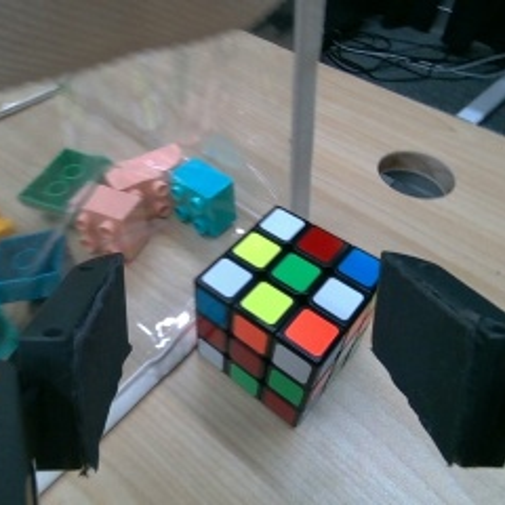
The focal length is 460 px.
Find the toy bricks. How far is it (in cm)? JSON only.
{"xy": [28, 238], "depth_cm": 21.6}
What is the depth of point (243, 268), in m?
0.177
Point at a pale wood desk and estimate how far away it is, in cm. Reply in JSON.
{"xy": [503, 253], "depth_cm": 25.9}
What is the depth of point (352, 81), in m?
0.385
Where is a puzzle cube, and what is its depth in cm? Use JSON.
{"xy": [285, 312], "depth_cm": 16.3}
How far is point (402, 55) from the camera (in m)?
1.757
